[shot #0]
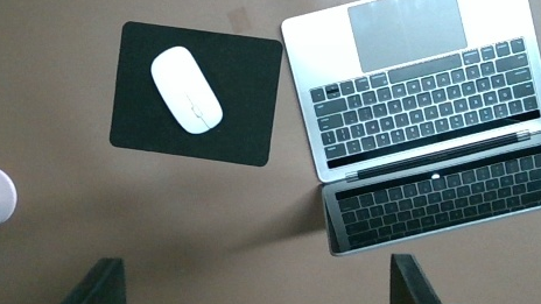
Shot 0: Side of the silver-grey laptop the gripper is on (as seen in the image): left
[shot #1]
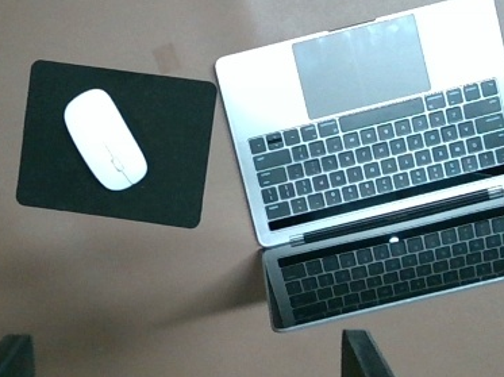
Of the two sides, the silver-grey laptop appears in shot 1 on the right.
